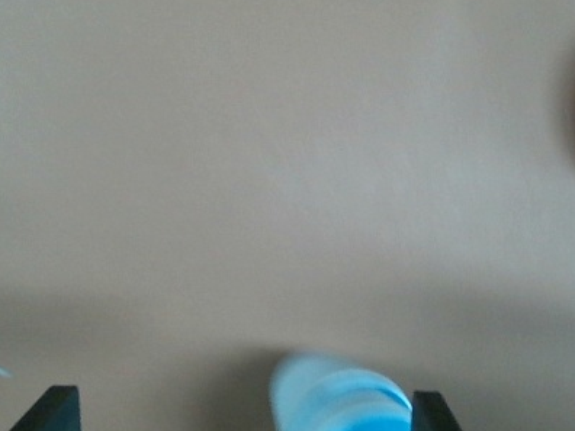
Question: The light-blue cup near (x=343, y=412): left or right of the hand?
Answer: right

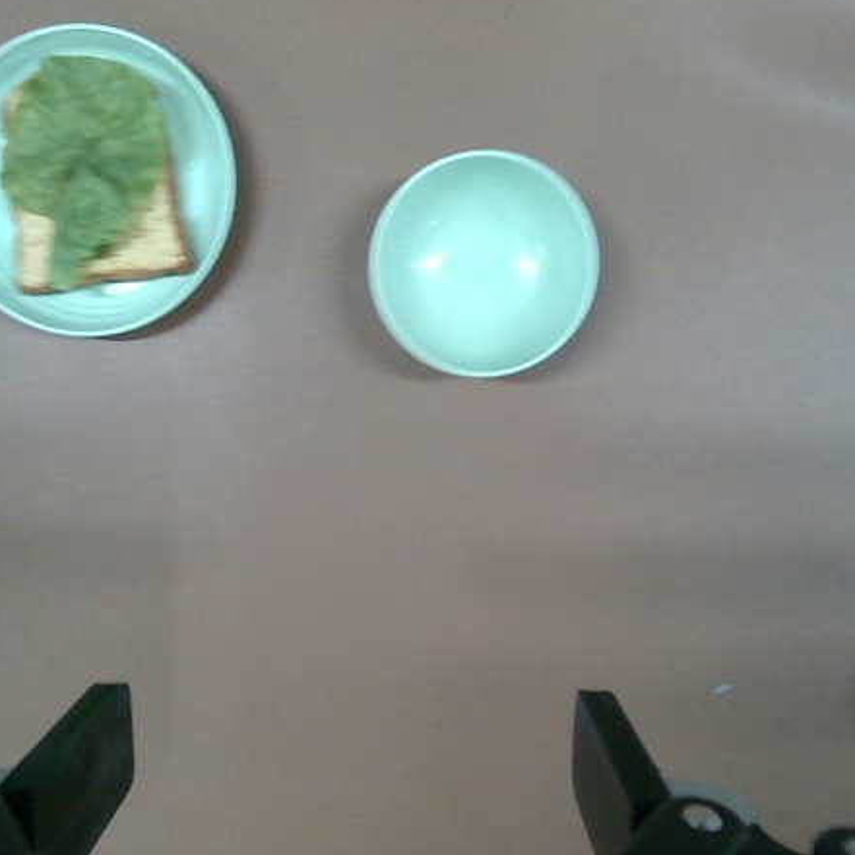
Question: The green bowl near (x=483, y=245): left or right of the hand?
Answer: right

